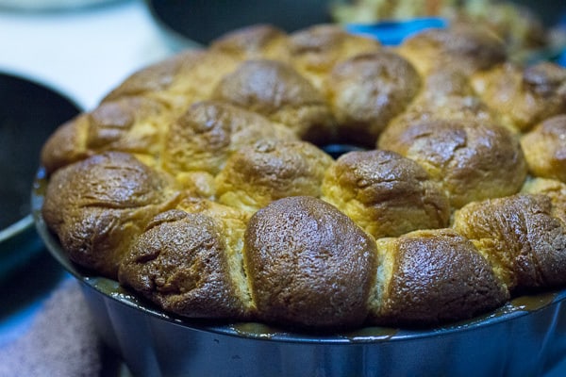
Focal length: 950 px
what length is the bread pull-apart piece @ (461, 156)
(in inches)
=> Approximately 2.5 in.
